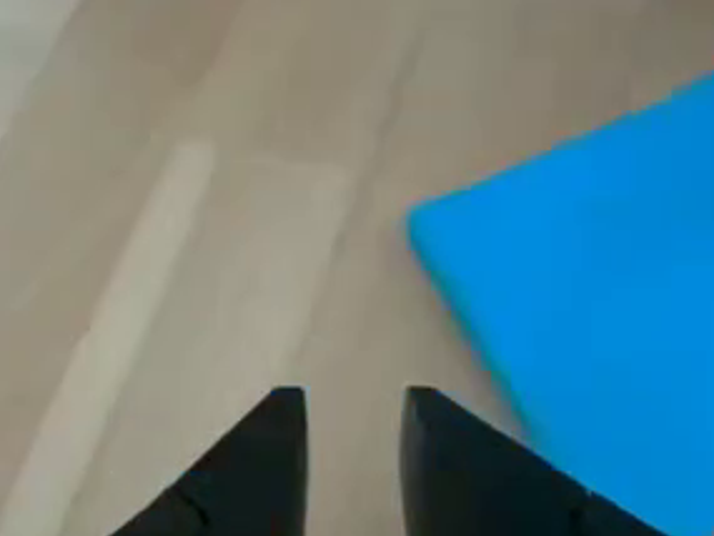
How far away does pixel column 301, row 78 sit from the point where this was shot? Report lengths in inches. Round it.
8 inches.
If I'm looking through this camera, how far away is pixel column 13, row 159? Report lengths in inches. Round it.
8 inches.
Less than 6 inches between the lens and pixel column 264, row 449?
Yep.
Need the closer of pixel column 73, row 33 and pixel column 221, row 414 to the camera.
Pixel column 221, row 414.
